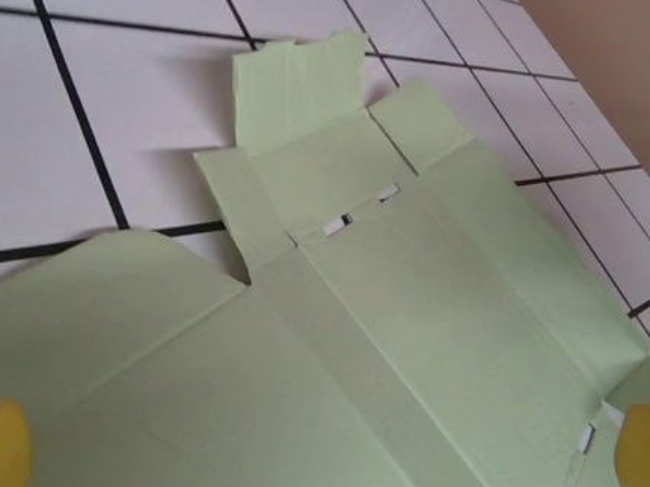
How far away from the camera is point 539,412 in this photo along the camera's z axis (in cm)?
26.8

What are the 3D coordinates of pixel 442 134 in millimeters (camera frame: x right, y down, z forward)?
(69, -64, 348)

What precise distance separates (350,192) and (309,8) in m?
0.135

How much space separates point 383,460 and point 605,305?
8.17 inches

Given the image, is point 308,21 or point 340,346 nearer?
point 340,346

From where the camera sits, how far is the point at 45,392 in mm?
156

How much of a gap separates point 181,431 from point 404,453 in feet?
0.272

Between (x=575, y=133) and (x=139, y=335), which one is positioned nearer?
(x=139, y=335)

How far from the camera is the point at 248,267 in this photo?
8.52 inches

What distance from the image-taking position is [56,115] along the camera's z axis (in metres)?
0.202

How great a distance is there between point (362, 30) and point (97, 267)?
24.9 cm

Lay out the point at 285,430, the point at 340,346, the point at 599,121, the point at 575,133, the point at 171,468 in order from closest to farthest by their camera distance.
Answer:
the point at 171,468 < the point at 285,430 < the point at 340,346 < the point at 575,133 < the point at 599,121

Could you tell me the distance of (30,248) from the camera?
17.3cm

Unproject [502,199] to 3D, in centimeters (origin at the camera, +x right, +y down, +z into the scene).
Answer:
(10.5, -2.6, 35.3)

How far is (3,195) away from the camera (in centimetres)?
17.6

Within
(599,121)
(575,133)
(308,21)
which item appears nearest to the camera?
(308,21)

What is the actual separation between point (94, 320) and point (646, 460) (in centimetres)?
14.2

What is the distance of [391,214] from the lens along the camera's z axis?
28.2 centimetres

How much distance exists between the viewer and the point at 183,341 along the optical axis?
18.6cm

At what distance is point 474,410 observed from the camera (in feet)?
0.803

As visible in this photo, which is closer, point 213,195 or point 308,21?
point 213,195

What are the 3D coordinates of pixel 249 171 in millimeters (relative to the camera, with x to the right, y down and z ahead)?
(-31, -30, 243)

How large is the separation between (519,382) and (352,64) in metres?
0.168
